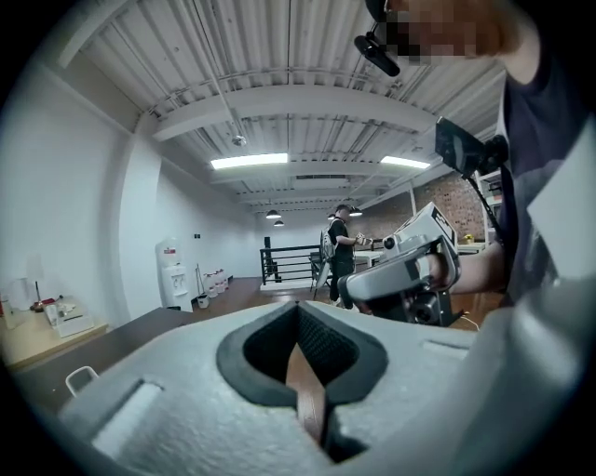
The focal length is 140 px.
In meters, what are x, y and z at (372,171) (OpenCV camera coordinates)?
(1.976, -1.667, 3.326)

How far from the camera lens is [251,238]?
4689 millimetres

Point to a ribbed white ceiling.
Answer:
(278, 56)

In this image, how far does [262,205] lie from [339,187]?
2.730 metres

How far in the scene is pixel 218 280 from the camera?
298.9 cm

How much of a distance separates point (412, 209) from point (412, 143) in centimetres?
198.7

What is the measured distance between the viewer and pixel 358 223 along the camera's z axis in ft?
15.552

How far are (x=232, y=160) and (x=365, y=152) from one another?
9.475 feet

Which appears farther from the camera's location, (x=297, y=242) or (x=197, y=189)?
(x=297, y=242)

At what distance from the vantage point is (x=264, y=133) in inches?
84.00

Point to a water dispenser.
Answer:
[173,274]

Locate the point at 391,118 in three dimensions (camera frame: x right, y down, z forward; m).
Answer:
(1.299, -1.604, 1.405)

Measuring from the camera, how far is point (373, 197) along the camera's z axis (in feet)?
15.467

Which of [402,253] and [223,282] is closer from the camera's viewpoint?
[402,253]

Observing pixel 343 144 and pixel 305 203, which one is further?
pixel 305 203

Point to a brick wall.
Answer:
(448, 197)

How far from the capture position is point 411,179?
336.3cm

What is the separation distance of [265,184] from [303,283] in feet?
10.230

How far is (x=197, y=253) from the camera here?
2672 mm

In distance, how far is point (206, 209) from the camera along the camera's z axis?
121.35 inches
